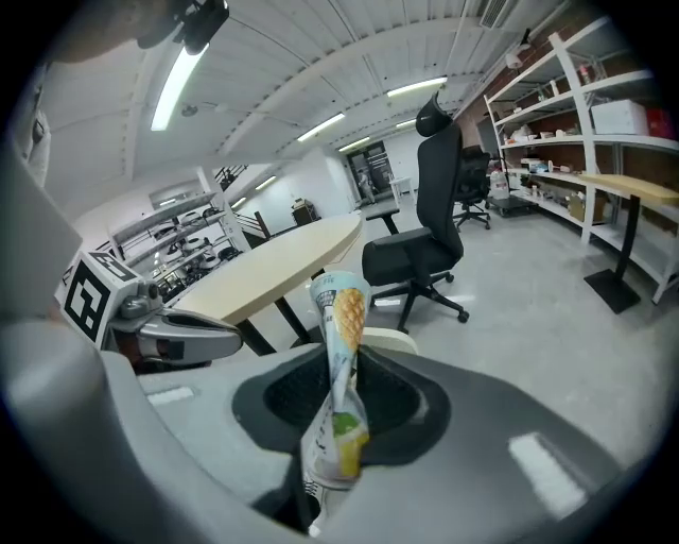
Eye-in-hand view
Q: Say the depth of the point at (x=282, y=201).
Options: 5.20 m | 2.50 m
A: 5.20 m
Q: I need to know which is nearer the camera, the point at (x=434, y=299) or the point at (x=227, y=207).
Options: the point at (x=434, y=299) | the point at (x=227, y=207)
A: the point at (x=434, y=299)
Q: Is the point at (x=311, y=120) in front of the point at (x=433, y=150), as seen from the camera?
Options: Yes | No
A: No
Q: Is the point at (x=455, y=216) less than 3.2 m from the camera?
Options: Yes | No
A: Yes
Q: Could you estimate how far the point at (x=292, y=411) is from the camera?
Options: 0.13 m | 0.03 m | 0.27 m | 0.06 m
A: 0.06 m
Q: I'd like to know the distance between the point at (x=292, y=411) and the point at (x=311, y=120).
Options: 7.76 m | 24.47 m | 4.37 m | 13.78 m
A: 4.37 m
